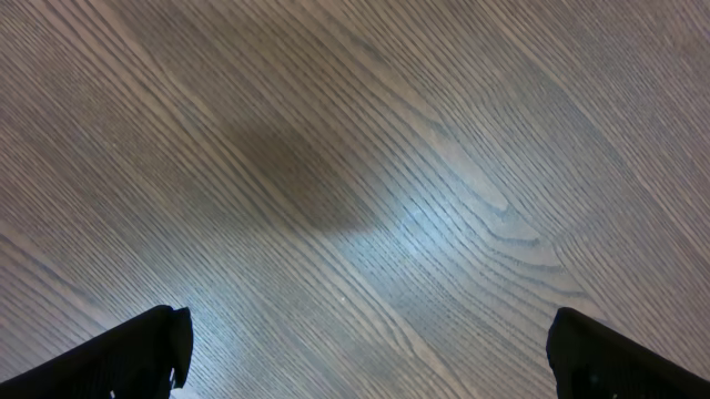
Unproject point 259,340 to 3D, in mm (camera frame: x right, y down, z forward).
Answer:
(-77, 111, 283)

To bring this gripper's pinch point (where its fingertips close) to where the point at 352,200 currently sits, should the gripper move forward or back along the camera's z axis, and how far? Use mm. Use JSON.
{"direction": "forward", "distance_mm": 179}

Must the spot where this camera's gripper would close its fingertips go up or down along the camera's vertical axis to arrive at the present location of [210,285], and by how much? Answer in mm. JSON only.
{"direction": "down", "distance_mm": 31}

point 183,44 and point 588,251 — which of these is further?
point 588,251

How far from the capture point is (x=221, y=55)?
0.846ft

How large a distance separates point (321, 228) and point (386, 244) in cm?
5.2

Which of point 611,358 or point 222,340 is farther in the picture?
point 222,340

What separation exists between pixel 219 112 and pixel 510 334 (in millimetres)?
287

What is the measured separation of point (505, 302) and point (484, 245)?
51 millimetres

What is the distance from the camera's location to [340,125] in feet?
0.879

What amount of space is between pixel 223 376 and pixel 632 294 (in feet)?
1.118

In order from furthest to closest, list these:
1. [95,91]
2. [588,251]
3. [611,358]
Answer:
[588,251] → [95,91] → [611,358]

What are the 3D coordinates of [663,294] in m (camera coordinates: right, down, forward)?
(0.256, 0.078, 0.297)

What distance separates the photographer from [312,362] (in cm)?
28.7

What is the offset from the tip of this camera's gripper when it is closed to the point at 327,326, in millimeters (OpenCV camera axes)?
(-22, 66, 189)

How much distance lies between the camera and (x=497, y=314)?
29.1cm

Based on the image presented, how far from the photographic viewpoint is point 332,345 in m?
0.286

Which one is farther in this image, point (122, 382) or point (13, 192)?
point (13, 192)

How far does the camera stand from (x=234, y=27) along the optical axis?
256 mm

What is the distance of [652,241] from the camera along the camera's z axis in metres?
0.291

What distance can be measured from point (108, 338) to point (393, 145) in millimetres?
223

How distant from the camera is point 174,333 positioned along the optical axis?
96 millimetres

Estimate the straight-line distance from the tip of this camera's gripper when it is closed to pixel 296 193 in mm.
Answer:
186

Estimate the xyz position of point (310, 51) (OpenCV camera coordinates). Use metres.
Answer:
(-0.034, -0.108, 0.261)

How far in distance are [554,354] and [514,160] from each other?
214 millimetres

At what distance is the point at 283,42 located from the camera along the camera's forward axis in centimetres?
25.9

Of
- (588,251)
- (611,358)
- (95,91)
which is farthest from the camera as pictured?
(588,251)
